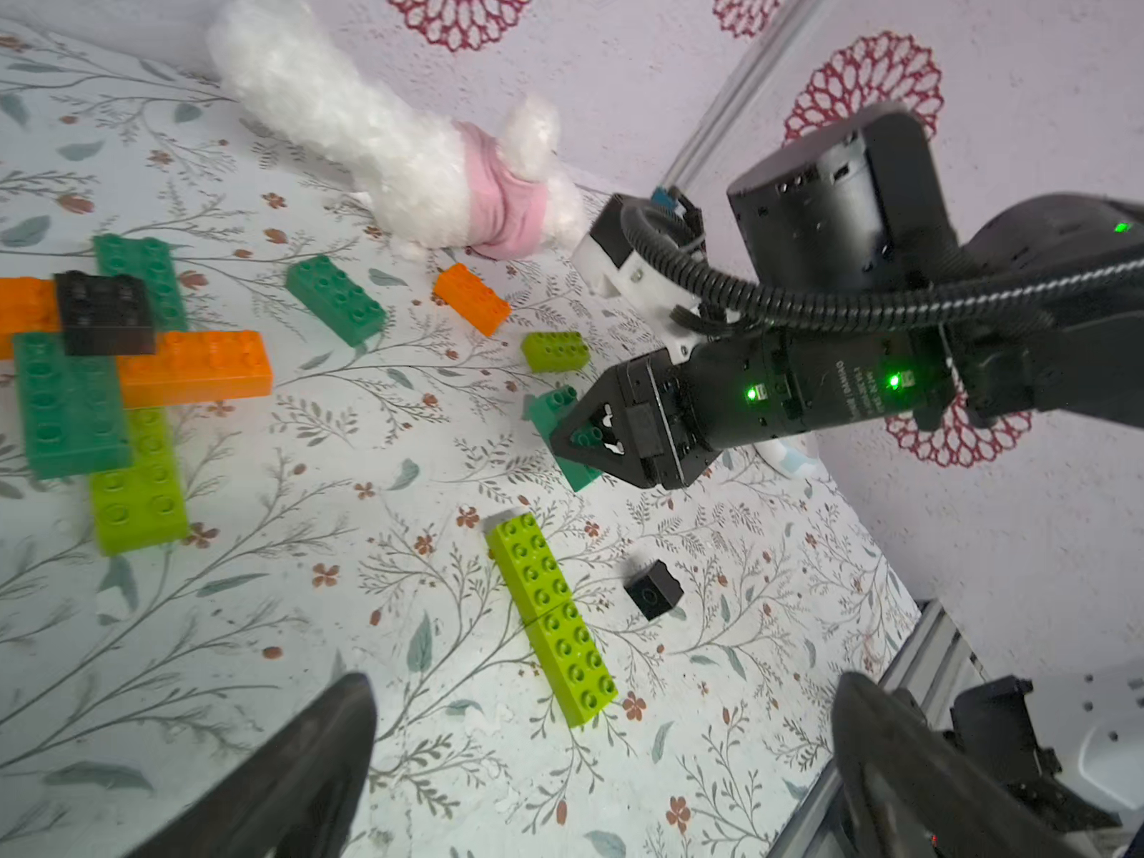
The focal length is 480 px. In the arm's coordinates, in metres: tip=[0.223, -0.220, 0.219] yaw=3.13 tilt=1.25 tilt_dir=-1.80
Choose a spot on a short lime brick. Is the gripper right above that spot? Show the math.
Short lime brick: at (554, 351)
Going straight down, the gripper lands at: (359, 796)
Error right in the image ≈ 0.065 m
Error up in the image ≈ 0.324 m
Image right, in the arm's axes = (cos(yaw), sin(yaw)) = (cos(3.13), sin(3.13)) = (-1.000, 0.012)
Image up, in the arm's axes = (-sin(yaw), cos(yaw)) = (-0.012, -1.000)
Move = error right × image right + error up × image up = 0.065 × (-1.000, 0.012) + 0.324 × (-0.012, -1.000) = (-0.069, -0.323) m
Goal = tip + move = (0.223, -0.220) + (-0.069, -0.323) = (0.154, -0.543) m
Distance to move = √((-0.069)² + (-0.323)²) = 0.330 m
Lined up (within 0.02 m)? 0.330 ≥ 0.02, so no
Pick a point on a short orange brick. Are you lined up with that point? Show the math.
Short orange brick: at (472, 298)
Going straight down, the gripper lands at: (359, 796)
Error right in the image ≈ -0.018 m (as if seen from straight overhead; perspective puts the point's pixel right of the landing spot)
Error up in the image ≈ 0.340 m
Image right, in the arm's axes = (cos(yaw), sin(yaw)) = (cos(3.13), sin(3.13)) = (-1.000, 0.012)
Image up, in the arm's axes = (-sin(yaw), cos(yaw)) = (-0.012, -1.000)
Move = error right × image right + error up × image up = -0.018 × (-1.000, 0.012) + 0.340 × (-0.012, -1.000) = (0.014, -0.340) m
Goal = tip + move = (0.223, -0.220) + (0.014, -0.340) = (0.237, -0.560) m
Distance to move = √(0.014² + (-0.340)²) = 0.340 m
Lined up (within 0.02 m)? 0.340 ≥ 0.02, so no
